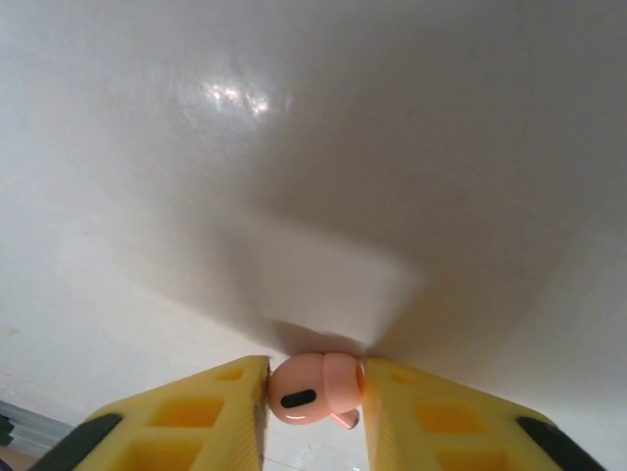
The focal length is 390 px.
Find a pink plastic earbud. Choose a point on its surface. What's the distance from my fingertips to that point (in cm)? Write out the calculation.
Where the fingertips would meet: pixel (317, 373), depth ≈ 9.4 cm
Pink plastic earbud: pixel (312, 387), depth ≈ 8.5 cm
Forward = object depth - fingertip depth = 8.5 - 9.4 = -0.9 cm
Right of the fingertips ≈ -0.1 cm
Down from the fingertips ≈ 0.0 cm
Straight-line distance = √(forward² + right² + down²) = √((-0.9)² + (-0.1)² + 0.0²) = 0.9 cm
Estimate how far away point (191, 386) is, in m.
0.073
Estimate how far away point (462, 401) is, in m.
0.069
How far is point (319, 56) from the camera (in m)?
0.046
